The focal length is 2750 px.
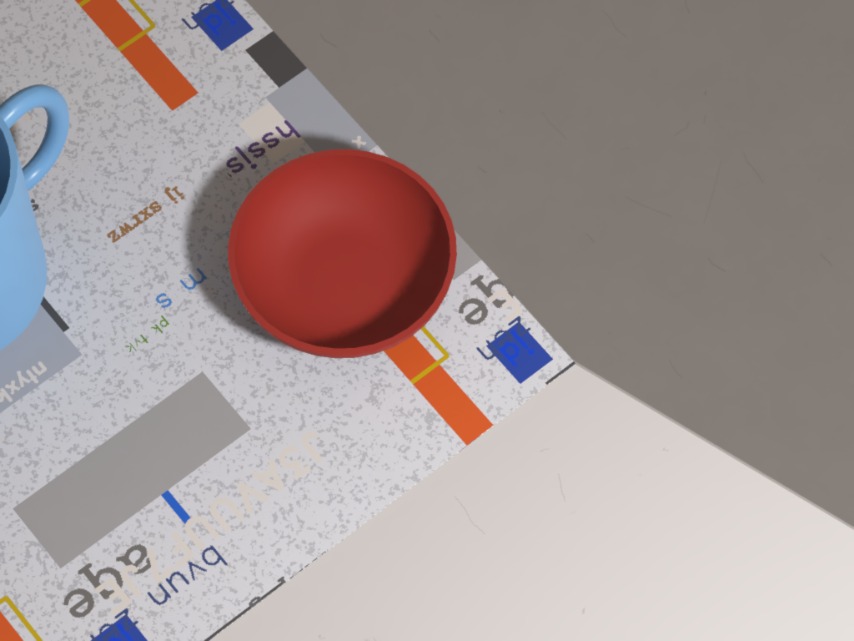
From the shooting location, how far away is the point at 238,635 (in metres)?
1.19

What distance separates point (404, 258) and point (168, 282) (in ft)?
0.35

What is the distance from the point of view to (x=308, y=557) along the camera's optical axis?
119.9 centimetres

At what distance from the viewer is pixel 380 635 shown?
118.5 centimetres

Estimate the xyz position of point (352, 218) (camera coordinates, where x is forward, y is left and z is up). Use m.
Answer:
(1.263, 0.034, 0.047)

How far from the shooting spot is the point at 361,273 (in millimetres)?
1252

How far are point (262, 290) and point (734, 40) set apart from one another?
3.993 feet

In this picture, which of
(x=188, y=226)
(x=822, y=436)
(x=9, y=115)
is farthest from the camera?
(x=822, y=436)

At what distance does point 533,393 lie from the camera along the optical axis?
48.51 inches

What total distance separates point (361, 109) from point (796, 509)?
1.20m

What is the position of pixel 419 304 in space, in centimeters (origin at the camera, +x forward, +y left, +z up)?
(123.8, 0.4, 0.7)

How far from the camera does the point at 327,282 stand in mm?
1250

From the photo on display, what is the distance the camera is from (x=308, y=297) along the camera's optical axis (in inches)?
49.09

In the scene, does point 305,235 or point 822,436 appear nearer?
point 305,235

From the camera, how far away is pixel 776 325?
2.27 meters

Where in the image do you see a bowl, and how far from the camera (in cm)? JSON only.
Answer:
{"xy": [342, 253], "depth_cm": 125.6}

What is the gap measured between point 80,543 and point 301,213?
184mm

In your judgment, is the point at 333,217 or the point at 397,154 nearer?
the point at 333,217
